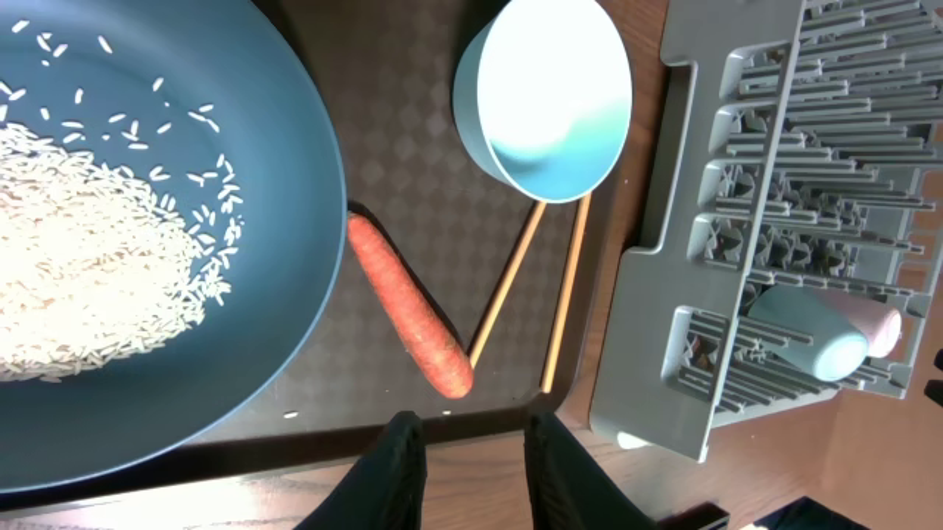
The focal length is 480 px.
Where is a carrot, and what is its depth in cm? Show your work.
Pixel: (428, 339)
Edges: (389, 316), (422, 294)
Size in pixels = sqrt((422 - 389)^2 + (316 - 294)^2) = 40 px
True size ≈ 2.2 cm
Depth = focal length * true size / size in pixels = 480 * 2.2 / 40 = 26.4 cm
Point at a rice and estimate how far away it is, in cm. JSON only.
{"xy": [99, 252], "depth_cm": 19.8}
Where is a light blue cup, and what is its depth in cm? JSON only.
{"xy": [541, 97], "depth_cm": 31.6}
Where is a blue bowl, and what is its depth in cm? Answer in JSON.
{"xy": [90, 424], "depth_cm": 19.0}
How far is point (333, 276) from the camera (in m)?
0.214
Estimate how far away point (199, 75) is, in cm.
20.6
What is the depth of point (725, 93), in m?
0.344
